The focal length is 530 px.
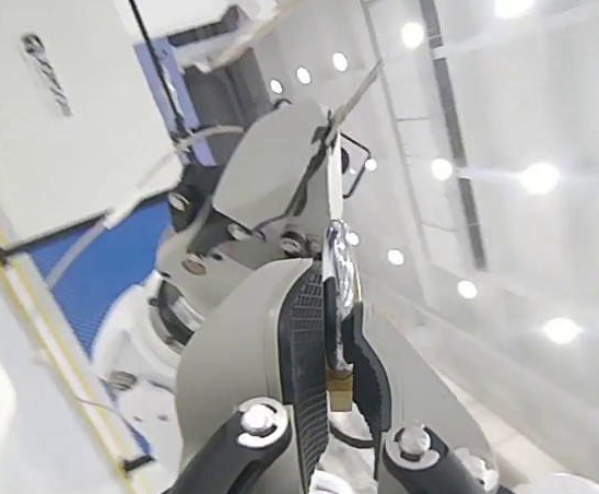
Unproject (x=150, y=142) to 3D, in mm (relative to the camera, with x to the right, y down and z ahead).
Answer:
(-819, -569, 3053)

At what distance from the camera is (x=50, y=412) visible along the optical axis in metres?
2.745

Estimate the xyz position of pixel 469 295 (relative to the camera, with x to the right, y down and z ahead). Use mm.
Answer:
(3632, 1020, 10882)

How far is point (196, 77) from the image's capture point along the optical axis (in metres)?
12.483

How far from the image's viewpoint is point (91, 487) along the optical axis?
9.117 ft

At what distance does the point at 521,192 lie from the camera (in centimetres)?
943.2

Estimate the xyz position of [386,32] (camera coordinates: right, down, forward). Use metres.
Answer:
(1.707, -4.172, 10.583)

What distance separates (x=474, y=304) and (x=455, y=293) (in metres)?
0.502

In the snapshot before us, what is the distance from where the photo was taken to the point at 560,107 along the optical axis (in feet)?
27.906

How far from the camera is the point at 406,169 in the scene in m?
11.050

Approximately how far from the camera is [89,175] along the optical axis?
9.929 feet

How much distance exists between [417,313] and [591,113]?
5.649 m

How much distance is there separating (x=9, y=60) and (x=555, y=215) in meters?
8.604

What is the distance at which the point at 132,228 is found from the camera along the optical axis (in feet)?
10.362

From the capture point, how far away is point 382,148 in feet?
37.576
